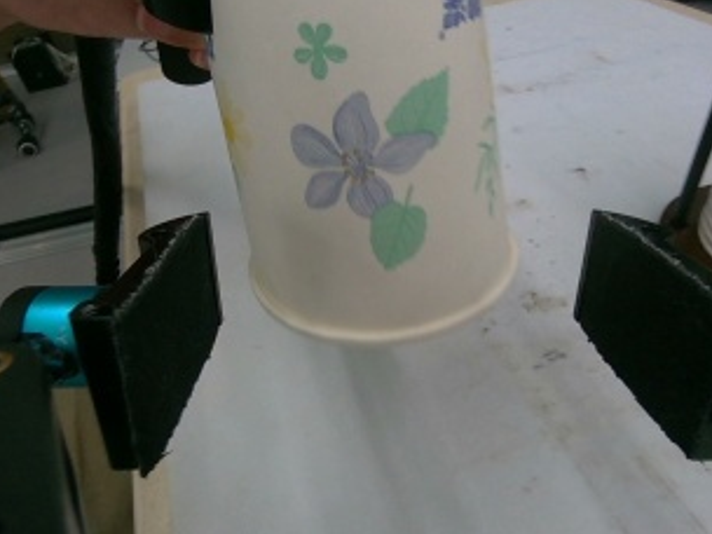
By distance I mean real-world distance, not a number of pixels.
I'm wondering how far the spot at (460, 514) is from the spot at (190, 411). That's roughly 11.3cm.
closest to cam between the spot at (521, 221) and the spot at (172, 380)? The spot at (172, 380) is closer to the camera.
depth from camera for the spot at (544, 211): 28.2cm.
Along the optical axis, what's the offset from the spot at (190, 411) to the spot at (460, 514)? -4.0cm.
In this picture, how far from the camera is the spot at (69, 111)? Roughly 207.4cm from the viewpoint.
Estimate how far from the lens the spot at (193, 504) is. 18.0cm from the camera.
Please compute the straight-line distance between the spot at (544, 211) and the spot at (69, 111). Roughly 228.4cm.
